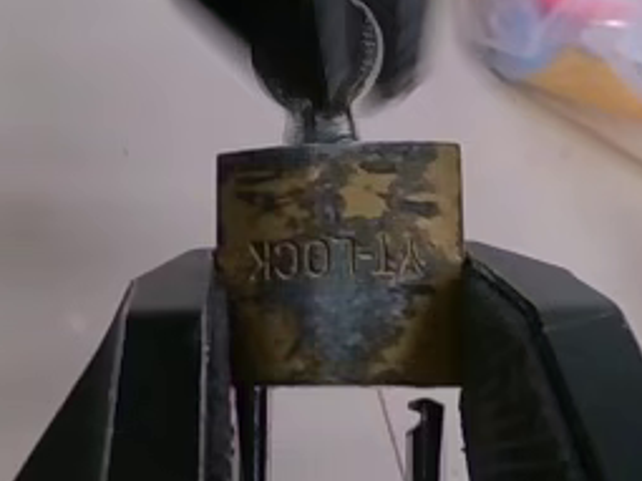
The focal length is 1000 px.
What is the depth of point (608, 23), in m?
0.446
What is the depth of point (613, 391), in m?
0.068
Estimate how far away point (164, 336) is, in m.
0.080
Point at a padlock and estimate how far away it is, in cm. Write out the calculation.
Pixel: (336, 232)
Endpoints: (220, 264), (461, 264)
Apparent size = 461 − 220 = 241 px
Real size ≈ 2.3 cm
Distance = focal length × real size ÷ apparent size = 1000 × 2.3 ÷ 241 = 9.5 cm
